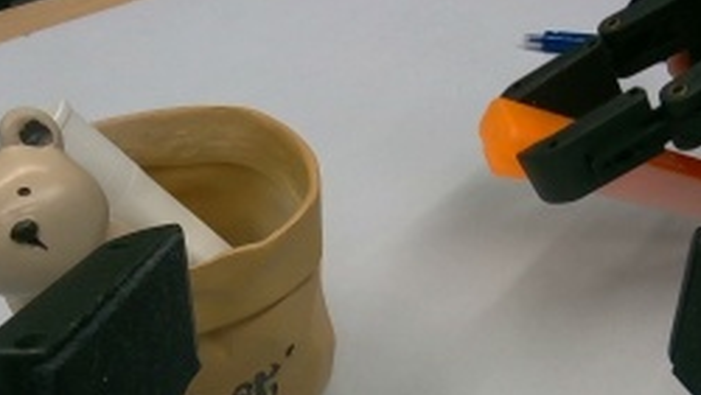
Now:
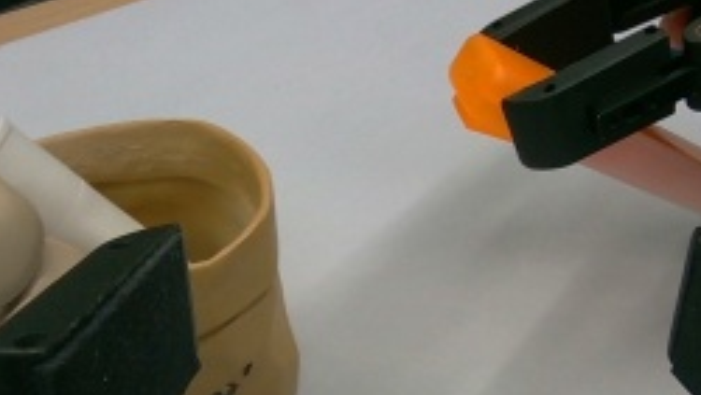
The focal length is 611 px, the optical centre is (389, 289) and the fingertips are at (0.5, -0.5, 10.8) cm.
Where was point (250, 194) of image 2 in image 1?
[295, 181]
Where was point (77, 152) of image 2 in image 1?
[126, 136]
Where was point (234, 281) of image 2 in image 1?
[284, 263]
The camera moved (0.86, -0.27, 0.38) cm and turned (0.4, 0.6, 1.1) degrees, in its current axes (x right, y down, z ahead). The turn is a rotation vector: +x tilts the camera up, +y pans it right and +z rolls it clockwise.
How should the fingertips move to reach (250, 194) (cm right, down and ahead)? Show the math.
Same point in image 1: (295, 181)
Lens distortion: small
With the camera's turn undone = (295, 181) rotated by (-0.4, -0.6, -1.1) degrees = (287, 187)
Parallax in x = 287 - 250 = 37 px
Pixels from centre = 287 - 389 = -102 px
Depth = (focal length * move right - pixels from centre * move ahead) / parallax = (611 * 0.86 - (-102) * 0.38) / 37 = (525.46 - (-38.76)) / 37 = 564.22 / 37 = 15.2 cm
Right of the camera = (x - centre x) * depth / focal length = (250 - 389) * 15.2 / 611 = -3.5 cm
Down from the camera = (y - centre y) * depth / focal length = (194 - 289) * 15.2 / 611 = -2.4 cm
Offset = (right, down, depth) - fingertips = (-3.5, -2.4, 15.2) - (0.5, -0.5, 10.8) = (-4.0, -1.9, 4.4) cm
Between the fingers? no
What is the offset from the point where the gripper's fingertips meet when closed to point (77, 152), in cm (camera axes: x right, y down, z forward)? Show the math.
Same point in image 1: (126, 136)
Lens distortion: small
With the camera's turn undone = (126, 136) rotated by (-0.4, -0.6, -1.1) degrees = (116, 145)
Parallax in x = 116 - 77 = 39 px
Pixels from centre = 116 - 389 = -273 px
Depth = (focal length * move right - pixels from centre * move ahead) / parallax = (611 * 0.86 - (-273) * 0.38) / 39 = (525.46 - (-103.74)) / 39 = 629.2 / 39 = 16.1 cm
Right of the camera = (x - centre x) * depth / focal length = (77 - 389) * 16.1 / 611 = -8.2 cm
Down from the camera = (y - centre y) * depth / focal length = (152 - 289) * 16.1 / 611 = -3.6 cm
Offset = (right, down, depth) - fingertips = (-8.2, -3.6, 16.1) - (0.5, -0.5, 10.8) = (-8.7, -3.1, 5.3) cm
Between the fingers? no
